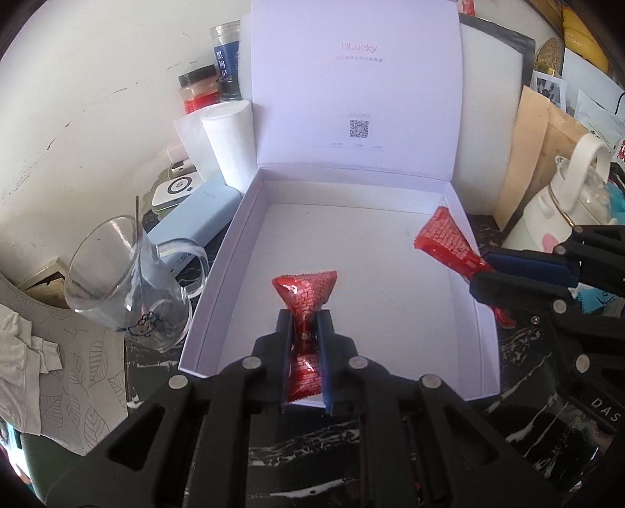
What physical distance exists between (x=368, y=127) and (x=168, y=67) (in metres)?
0.34

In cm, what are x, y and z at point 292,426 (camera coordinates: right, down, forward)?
(-0.9, 13.7, 15.1)

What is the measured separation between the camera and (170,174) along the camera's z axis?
0.35m

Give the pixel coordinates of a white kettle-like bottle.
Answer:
[566,195]

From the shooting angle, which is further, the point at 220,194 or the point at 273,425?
the point at 220,194

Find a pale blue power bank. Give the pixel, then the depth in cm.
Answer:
[195,223], 25.3 cm

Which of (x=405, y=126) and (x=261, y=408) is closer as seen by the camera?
(x=261, y=408)

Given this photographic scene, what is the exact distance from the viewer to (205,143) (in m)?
0.26

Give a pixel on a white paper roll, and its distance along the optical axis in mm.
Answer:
(231, 145), 229 mm

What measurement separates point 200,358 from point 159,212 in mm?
253

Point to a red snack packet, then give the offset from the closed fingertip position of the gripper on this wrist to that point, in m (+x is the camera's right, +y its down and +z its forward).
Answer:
[307,297], offset (0.002, -0.011, -0.011)

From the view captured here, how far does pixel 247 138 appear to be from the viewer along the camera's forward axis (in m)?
0.23

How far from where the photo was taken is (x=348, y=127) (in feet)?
0.71

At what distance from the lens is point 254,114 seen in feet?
0.73

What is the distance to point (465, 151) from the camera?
211 millimetres

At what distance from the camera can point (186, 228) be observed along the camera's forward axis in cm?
24.9

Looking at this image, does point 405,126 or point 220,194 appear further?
point 220,194

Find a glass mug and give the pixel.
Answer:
[129,285]

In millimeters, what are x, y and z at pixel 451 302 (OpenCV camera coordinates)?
(144, 50, 199)

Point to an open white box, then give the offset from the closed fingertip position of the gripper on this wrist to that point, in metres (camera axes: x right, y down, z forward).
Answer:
[219, 305], offset (-0.070, 0.010, 0.055)

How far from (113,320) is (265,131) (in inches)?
8.94

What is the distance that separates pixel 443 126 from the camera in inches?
7.64
